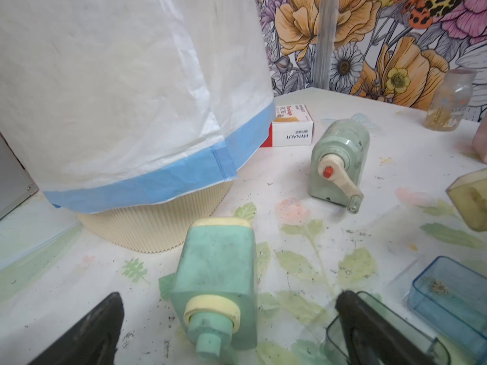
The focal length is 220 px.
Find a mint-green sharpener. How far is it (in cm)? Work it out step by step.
Pixel: (212, 291)
Endpoints: (170, 293), (254, 291)
Span in the image = sqrt((254 - 170)^2 + (293 - 291)^2) = 84 px
True span: about 5.2 cm
Distance = focal length * true span / span in the image = 220 * 5.2 / 84 = 13.6 cm
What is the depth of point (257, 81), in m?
0.217
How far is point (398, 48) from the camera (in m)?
0.561
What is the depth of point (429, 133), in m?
0.419
